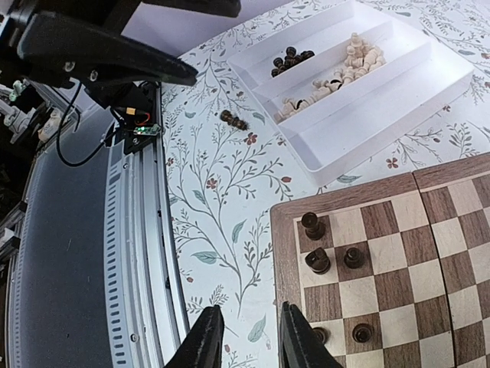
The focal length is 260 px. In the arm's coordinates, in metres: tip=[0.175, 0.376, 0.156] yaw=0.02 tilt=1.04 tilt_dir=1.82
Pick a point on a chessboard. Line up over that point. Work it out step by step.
Chessboard: pixel (417, 287)
Where the gripper would land: (308, 319)
Error right in the image ~ 0.096 m
Error up in the image ~ 0.010 m
Image right, in the arm's axes = (cos(yaw), sin(yaw)) = (cos(0.02), sin(0.02)) = (1.000, 0.020)
Image up, in the arm's axes = (-sin(yaw), cos(yaw)) = (-0.020, 1.000)
Move = error right * image right + error up * image up = 0.096 * (1.000, 0.020) + 0.010 * (-0.020, 1.000) = (0.096, 0.012) m
Goal = tip + move = (0.175, 0.376) + (0.096, 0.012) = (0.271, 0.388) m
Length of the move = sqrt(0.096**2 + 0.012**2) = 0.097 m
Lined up to begin with (within 0.02 m)? 0.097 >= 0.02, so no
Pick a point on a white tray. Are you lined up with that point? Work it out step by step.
White tray: pixel (353, 123)
Where the gripper would land: (308, 319)
Error right in the image ~ 0.083 m
Error up in the image ~ 0.205 m
Image right, in the arm's axes = (cos(yaw), sin(yaw)) = (cos(0.02), sin(0.02)) = (1.000, 0.020)
Image up, in the arm's axes = (-sin(yaw), cos(yaw)) = (-0.020, 1.000)
Move = error right * image right + error up * image up = 0.083 * (1.000, 0.020) + 0.205 * (-0.020, 1.000) = (0.079, 0.207) m
Goal = tip + move = (0.175, 0.376) + (0.079, 0.207) = (0.254, 0.583) m
Length of the move = sqrt(0.079**2 + 0.207**2) = 0.222 m
Lined up (within 0.02 m)? 0.222 >= 0.02, so no
